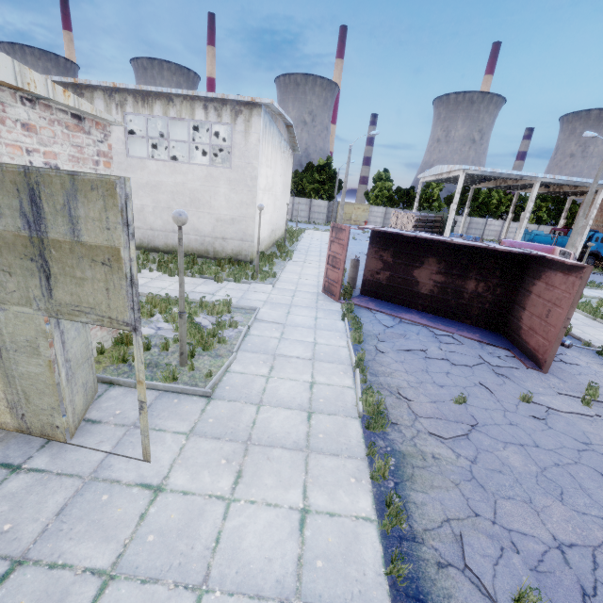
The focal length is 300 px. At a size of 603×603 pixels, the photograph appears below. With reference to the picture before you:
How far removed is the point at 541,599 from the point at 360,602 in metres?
1.85

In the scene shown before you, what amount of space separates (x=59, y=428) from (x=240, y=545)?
3.13 meters

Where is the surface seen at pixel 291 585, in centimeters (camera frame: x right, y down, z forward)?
(-11, 308, 327)

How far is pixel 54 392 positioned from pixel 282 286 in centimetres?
1007

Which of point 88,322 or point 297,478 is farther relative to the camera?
point 297,478

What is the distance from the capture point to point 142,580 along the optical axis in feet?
10.4

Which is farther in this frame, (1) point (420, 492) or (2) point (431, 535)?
(1) point (420, 492)

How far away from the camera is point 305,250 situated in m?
23.8

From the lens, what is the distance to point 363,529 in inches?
154

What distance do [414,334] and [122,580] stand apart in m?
9.19

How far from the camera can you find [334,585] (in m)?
3.31

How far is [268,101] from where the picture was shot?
14.2 metres

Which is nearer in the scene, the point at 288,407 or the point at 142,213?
the point at 288,407

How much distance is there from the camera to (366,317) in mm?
11273

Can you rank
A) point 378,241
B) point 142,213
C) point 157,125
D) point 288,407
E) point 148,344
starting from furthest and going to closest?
point 157,125, point 142,213, point 378,241, point 148,344, point 288,407

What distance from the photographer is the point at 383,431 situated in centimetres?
566

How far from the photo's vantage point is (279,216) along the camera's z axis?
1005 inches

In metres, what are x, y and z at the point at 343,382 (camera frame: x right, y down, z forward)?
(0.98, 1.89, 7.06)

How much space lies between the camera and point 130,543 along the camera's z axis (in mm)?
3486

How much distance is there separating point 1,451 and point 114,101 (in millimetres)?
16899

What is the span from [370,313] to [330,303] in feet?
5.43

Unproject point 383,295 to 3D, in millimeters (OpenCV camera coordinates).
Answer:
(3533, -262, 12922)

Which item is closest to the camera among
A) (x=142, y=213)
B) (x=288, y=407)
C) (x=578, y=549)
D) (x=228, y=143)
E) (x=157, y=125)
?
(x=578, y=549)
